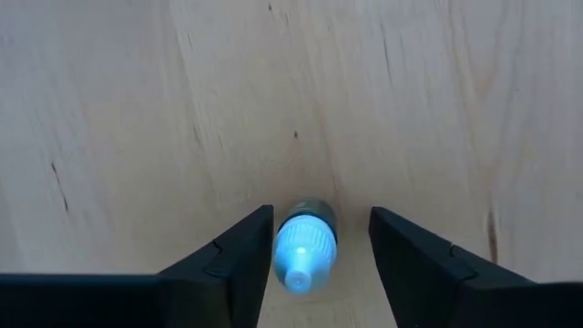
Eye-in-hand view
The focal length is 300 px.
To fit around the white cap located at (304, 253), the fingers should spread 16 millimeters.
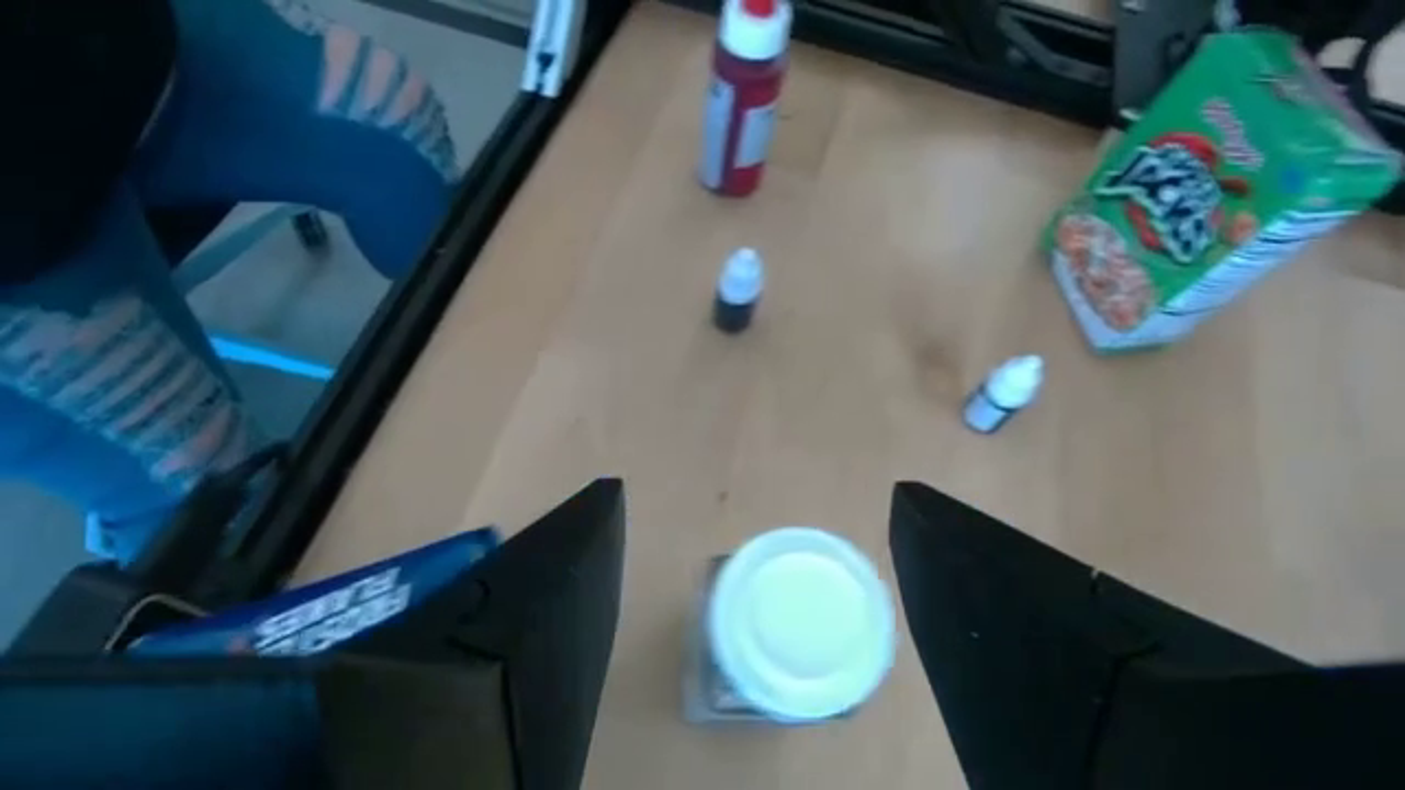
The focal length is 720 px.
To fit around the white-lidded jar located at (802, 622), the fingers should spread 45 millimeters.
